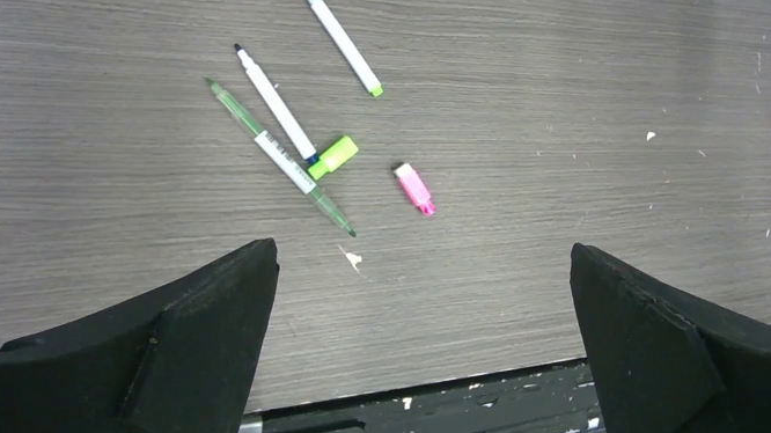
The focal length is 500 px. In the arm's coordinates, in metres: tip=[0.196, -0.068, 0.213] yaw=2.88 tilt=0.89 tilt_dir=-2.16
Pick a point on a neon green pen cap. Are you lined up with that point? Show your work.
Neon green pen cap: at (343, 148)
Going straight down, the gripper lands at: (317, 203)
Gap right in the image ≈ 0.016 m
Gap up in the image ≈ 0.036 m
Image right, in the arm's axes = (cos(yaw), sin(yaw)) = (cos(2.88), sin(2.88)) = (-0.966, 0.259)
Image up, in the arm's axes = (-sin(yaw), cos(yaw)) = (-0.259, -0.966)
Move = gap right * image right + gap up * image up = 0.016 * (-0.966, 0.259) + 0.036 * (-0.259, -0.966) = (-0.025, -0.031) m
New position = tip + move = (0.196, -0.068) + (-0.025, -0.031) = (0.171, -0.099) m
Distance to move = sqrt((-0.025)^2 + (-0.031)^2) = 0.040 m
Lined up (within 0.02 m)? 0.040 >= 0.02, so no
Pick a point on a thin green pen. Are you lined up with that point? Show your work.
Thin green pen: at (265, 140)
Going straight down, the gripper lands at: (317, 203)
Gap right in the image ≈ -0.033 m
Gap up in the image ≈ 0.041 m
Image right, in the arm's axes = (cos(yaw), sin(yaw)) = (cos(2.88), sin(2.88)) = (-0.966, 0.259)
Image up, in the arm's axes = (-sin(yaw), cos(yaw)) = (-0.259, -0.966)
Move = gap right * image right + gap up * image up = -0.033 * (-0.966, 0.259) + 0.041 * (-0.259, -0.966) = (0.021, -0.048) m
New position = tip + move = (0.196, -0.068) + (0.021, -0.048) = (0.217, -0.116) m
Distance to move = sqrt(0.021^2 + (-0.048)^2) = 0.052 m
Lined up (within 0.02 m)? 0.052 >= 0.02, so no
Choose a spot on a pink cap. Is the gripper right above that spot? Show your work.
Pink cap: at (408, 177)
Going straight down, the gripper lands at: (317, 203)
Gap right in the image ≈ 0.062 m
Gap up in the image ≈ 0.017 m
Image right, in the arm's axes = (cos(yaw), sin(yaw)) = (cos(2.88), sin(2.88)) = (-0.966, 0.259)
Image up, in the arm's axes = (-sin(yaw), cos(yaw)) = (-0.259, -0.966)
Move = gap right * image right + gap up * image up = 0.062 * (-0.966, 0.259) + 0.017 * (-0.259, -0.966) = (-0.064, 0.000) m
New position = tip + move = (0.196, -0.068) + (-0.064, 0.000) = (0.132, -0.068) m
Distance to move = sqrt((-0.064)^2 + 0.000^2) = 0.064 m
Lined up (within 0.02 m)? 0.064 >= 0.02, so no
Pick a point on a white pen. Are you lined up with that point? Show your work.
White pen: at (316, 4)
Going straight down, the gripper lands at: (317, 203)
Gap right in the image ≈ 0.001 m
Gap up in the image ≈ 0.130 m
Image right, in the arm's axes = (cos(yaw), sin(yaw)) = (cos(2.88), sin(2.88)) = (-0.966, 0.259)
Image up, in the arm's axes = (-sin(yaw), cos(yaw)) = (-0.259, -0.966)
Move = gap right * image right + gap up * image up = 0.001 * (-0.966, 0.259) + 0.130 * (-0.259, -0.966) = (-0.035, -0.125) m
New position = tip + move = (0.196, -0.068) + (-0.035, -0.125) = (0.161, -0.193) m
Distance to move = sqrt((-0.035)^2 + (-0.125)^2) = 0.130 m
Lined up (within 0.02 m)? 0.130 >= 0.02, so no
